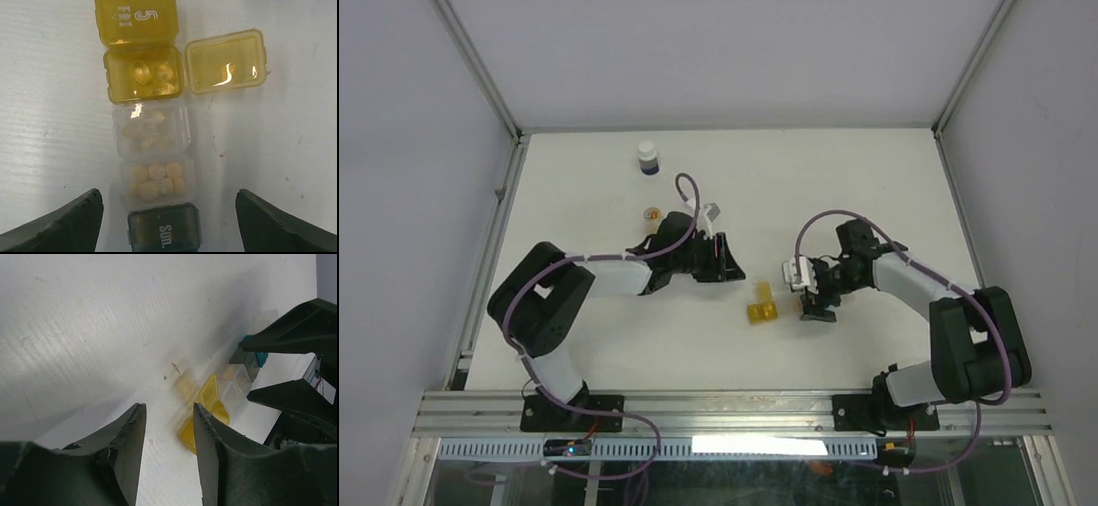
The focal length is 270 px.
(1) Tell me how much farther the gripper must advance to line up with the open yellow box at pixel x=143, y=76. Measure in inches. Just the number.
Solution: 1.7
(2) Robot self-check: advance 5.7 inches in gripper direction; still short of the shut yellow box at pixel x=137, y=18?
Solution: No
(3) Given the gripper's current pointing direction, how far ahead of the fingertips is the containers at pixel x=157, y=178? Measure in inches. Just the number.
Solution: 0.3
